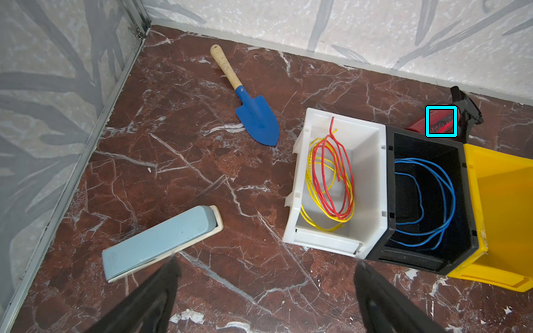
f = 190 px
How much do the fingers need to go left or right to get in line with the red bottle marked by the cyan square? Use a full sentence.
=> The TCP must translate sideways to align with the red bottle marked by the cyan square, by 31.4 cm to the right.
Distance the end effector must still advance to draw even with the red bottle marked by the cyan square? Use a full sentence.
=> To be level with the red bottle marked by the cyan square, the gripper must still advance 26.1 cm.
